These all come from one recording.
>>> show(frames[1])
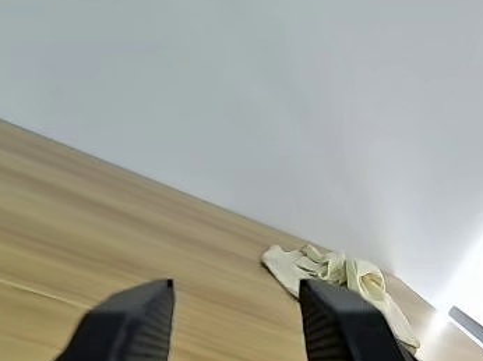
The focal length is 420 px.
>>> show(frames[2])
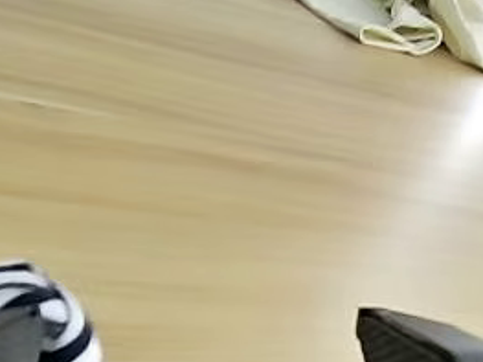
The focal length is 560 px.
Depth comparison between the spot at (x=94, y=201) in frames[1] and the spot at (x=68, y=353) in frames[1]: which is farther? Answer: the spot at (x=94, y=201) in frames[1]
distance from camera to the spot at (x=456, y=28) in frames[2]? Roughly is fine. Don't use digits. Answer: fifty-five centimetres
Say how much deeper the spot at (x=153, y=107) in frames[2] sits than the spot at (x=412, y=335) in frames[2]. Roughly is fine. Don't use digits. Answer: seventeen centimetres
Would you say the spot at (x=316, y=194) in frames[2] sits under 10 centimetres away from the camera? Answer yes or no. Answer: no
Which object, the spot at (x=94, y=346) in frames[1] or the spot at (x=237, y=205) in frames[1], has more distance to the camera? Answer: the spot at (x=237, y=205) in frames[1]
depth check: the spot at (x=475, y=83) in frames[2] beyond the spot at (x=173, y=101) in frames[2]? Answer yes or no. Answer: yes
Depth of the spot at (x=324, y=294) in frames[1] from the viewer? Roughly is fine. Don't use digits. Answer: eight centimetres
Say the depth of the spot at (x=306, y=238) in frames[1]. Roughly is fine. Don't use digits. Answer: eighty centimetres
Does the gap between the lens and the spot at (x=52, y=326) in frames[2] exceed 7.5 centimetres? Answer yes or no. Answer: yes
